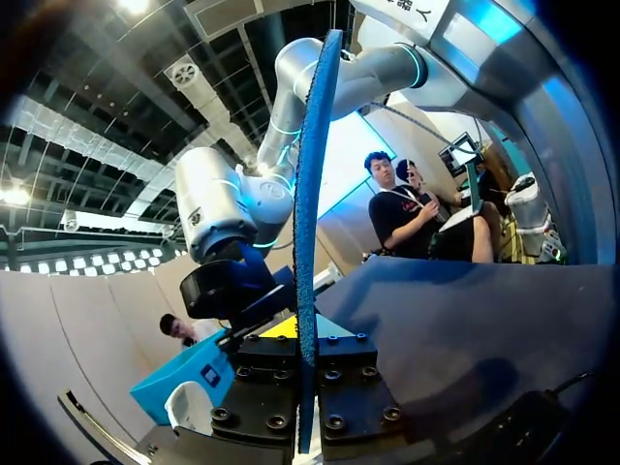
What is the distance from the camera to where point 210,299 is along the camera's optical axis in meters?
0.151

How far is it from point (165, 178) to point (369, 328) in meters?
5.711

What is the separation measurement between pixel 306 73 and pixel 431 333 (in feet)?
1.547

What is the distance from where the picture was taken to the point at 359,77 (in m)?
0.272

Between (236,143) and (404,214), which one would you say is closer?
(404,214)

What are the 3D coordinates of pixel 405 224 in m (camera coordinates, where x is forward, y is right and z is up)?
(1.190, 0.612, 0.082)

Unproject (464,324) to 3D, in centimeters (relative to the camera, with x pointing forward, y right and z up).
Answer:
(19.7, 20.9, -11.6)

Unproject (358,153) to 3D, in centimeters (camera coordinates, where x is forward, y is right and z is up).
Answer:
(162.6, 43.6, 72.2)

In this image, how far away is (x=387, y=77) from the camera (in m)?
0.288

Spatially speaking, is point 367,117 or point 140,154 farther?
point 140,154

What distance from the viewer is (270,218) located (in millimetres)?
338

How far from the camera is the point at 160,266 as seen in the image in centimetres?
212.8

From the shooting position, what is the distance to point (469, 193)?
144.3 cm

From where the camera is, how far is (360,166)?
1660mm

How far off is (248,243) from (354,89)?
304 millimetres

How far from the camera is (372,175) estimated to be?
1.367 meters

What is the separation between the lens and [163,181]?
4253 millimetres

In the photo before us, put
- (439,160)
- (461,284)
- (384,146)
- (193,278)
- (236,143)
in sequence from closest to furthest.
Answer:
(193,278)
(461,284)
(384,146)
(439,160)
(236,143)

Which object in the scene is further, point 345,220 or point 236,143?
point 236,143

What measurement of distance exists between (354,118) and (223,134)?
4193mm

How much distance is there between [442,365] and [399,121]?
2685 millimetres

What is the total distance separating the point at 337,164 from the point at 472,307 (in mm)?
1743

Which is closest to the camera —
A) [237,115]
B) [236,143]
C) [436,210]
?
[436,210]
